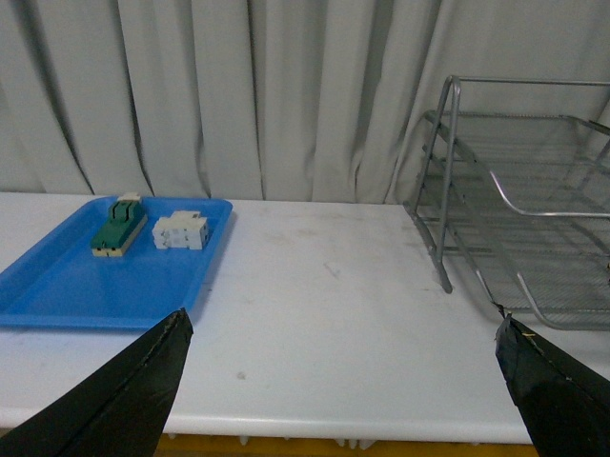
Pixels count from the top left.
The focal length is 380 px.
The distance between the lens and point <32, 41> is 61.1 cm.
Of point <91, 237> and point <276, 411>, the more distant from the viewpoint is point <91, 237>.
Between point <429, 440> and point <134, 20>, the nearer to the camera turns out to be point <429, 440>.
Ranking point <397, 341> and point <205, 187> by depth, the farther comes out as point <205, 187>.
